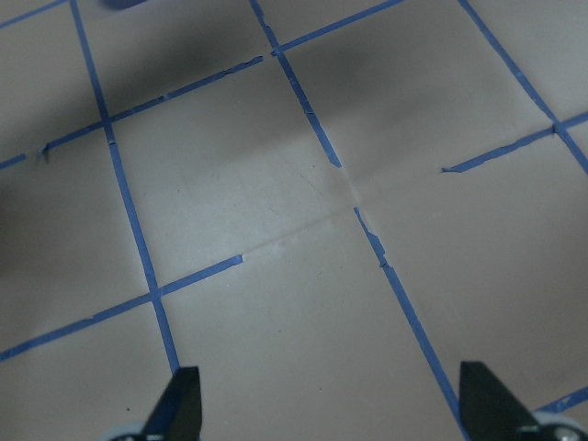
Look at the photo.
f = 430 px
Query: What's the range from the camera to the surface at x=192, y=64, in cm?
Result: 55.9 cm
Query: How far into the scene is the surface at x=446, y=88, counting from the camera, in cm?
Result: 50.2 cm
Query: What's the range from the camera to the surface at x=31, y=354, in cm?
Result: 45.6 cm
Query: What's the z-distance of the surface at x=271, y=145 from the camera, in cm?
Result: 50.5 cm
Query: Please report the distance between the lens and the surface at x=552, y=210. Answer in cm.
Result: 44.0 cm
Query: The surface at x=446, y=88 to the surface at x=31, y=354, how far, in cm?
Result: 55.1 cm
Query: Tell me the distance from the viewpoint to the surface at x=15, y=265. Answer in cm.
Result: 49.3 cm
